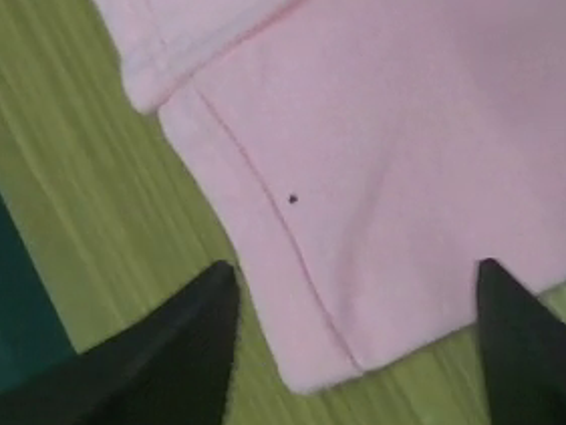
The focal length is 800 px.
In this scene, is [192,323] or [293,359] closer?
[192,323]

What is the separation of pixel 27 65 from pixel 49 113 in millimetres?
21

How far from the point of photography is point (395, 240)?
245mm

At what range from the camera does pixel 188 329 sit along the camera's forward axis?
113 millimetres

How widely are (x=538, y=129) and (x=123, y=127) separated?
0.16 meters

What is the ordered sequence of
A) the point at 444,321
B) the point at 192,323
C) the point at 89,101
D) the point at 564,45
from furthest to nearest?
1. the point at 89,101
2. the point at 444,321
3. the point at 564,45
4. the point at 192,323

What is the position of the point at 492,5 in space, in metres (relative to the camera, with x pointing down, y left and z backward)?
(-0.057, -0.057, -0.211)

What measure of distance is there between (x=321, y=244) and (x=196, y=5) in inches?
3.56

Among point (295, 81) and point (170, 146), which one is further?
point (170, 146)

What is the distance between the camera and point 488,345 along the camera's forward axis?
125 mm

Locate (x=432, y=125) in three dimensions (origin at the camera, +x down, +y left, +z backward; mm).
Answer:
(-25, -44, -230)

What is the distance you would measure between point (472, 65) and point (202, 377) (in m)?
0.14

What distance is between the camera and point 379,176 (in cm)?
24.4

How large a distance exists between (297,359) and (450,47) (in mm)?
120

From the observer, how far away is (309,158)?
25.7 cm

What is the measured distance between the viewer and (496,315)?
0.12 meters

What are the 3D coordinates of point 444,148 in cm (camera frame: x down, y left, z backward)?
(-1.9, -4.7, -22.9)

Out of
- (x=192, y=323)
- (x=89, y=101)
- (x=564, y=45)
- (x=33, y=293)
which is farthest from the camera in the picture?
(x=33, y=293)

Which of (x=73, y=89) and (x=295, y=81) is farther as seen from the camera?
(x=73, y=89)

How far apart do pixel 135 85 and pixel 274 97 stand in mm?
61

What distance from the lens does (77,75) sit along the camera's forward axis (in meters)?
0.31

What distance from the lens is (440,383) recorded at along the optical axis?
248mm

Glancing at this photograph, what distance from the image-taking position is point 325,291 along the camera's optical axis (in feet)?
0.87
